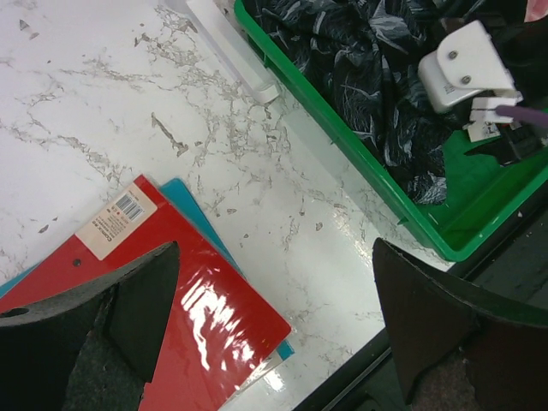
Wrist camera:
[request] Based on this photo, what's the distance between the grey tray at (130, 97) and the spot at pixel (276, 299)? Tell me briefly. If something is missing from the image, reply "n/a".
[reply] n/a
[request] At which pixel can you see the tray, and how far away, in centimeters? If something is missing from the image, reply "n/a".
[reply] (342, 141), 37 cm
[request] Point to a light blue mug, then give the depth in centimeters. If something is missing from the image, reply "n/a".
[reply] n/a
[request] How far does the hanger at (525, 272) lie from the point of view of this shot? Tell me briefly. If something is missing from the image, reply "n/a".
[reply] n/a
